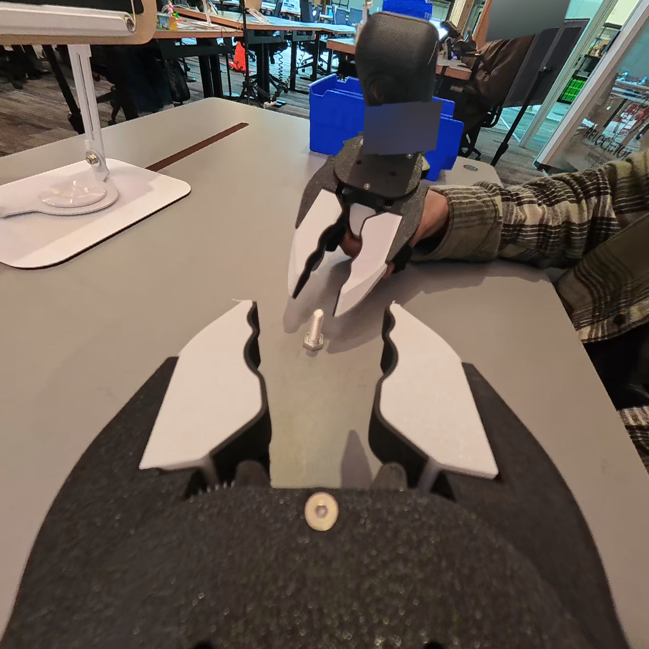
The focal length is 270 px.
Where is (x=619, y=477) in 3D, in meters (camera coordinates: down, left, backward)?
(0.111, -0.214, -0.198)

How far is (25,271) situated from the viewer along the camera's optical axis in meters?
0.25

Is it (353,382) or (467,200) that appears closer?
(353,382)

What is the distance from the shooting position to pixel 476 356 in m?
0.26

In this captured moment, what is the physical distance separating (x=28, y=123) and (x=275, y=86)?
2.98 metres

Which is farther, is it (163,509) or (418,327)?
(418,327)

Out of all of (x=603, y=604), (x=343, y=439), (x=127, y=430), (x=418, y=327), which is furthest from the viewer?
(x=343, y=439)

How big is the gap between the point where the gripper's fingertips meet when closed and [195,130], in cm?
60.6

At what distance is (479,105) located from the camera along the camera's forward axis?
1566mm

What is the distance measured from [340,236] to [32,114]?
371.9 cm

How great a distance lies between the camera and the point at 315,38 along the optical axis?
409.0cm

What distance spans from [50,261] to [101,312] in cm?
8.6

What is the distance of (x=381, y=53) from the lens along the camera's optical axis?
14.5 centimetres

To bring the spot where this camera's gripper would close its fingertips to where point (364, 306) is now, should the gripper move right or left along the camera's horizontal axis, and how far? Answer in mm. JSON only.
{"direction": "right", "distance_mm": 42}

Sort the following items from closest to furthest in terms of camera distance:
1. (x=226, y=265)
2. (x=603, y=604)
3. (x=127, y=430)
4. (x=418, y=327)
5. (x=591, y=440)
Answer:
1. (x=603, y=604)
2. (x=127, y=430)
3. (x=418, y=327)
4. (x=591, y=440)
5. (x=226, y=265)

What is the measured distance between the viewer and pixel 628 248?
0.999 ft

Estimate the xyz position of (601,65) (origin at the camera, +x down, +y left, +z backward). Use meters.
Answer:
(-2.677, -2.859, -2.813)

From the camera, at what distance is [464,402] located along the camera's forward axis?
0.08 metres

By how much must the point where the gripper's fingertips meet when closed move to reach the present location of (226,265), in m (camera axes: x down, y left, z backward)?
(-0.053, 0.104, -0.147)

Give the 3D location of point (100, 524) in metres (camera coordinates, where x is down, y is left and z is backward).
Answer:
(0.037, 0.041, -0.050)

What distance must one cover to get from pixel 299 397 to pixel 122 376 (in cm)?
12.8

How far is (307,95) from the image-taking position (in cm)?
426.1

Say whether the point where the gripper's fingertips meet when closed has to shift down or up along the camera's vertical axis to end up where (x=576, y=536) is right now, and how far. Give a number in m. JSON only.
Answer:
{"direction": "down", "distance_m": 0.049}

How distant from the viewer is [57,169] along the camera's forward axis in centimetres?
35.9

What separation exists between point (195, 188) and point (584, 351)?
51.8cm

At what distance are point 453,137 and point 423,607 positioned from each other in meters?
0.61

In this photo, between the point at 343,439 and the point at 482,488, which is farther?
the point at 343,439
